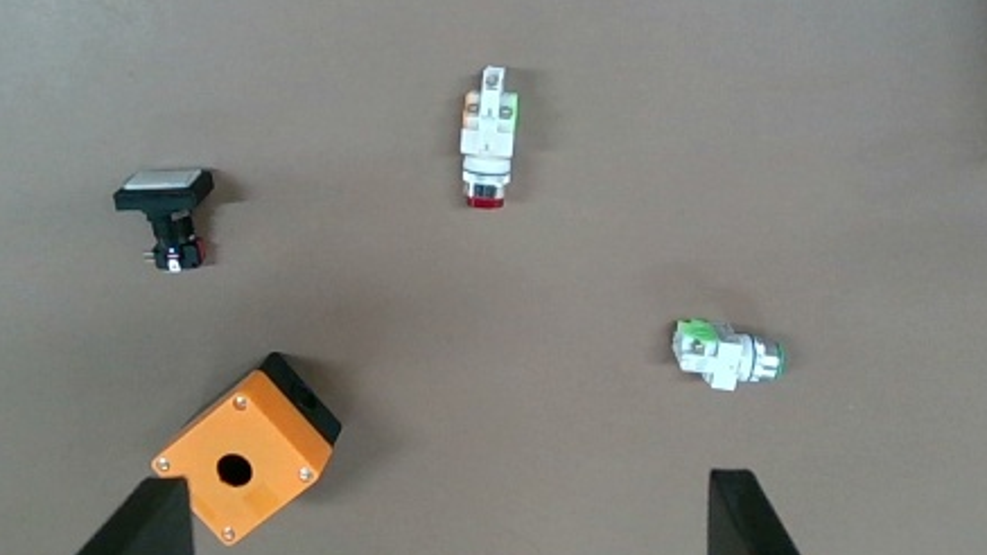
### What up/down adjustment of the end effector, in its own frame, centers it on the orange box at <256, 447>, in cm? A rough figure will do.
down: 14

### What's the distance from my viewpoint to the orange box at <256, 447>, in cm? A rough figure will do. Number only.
52

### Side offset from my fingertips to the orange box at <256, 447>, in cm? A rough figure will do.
left: 14

